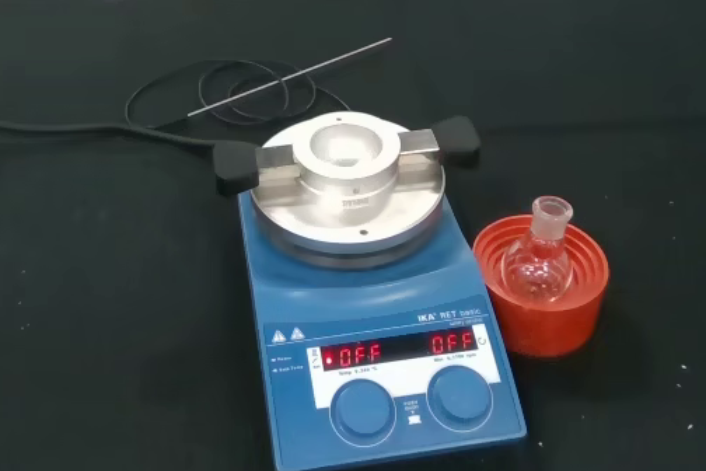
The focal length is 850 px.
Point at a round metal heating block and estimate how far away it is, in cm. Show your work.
Position in the image: (348, 194)
Opposite edges: (254, 189), (443, 189)
Span in the image = 443 - 254 = 189 px
Physical span ~ 13.4 cm
Distance = focal length * physical span / span in the image = 850 * 13.4 / 189 = 60.3 cm
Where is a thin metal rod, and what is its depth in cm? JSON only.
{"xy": [383, 42], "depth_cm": 92.8}
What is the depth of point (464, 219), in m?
0.715
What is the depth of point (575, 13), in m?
0.967
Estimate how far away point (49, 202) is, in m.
0.740
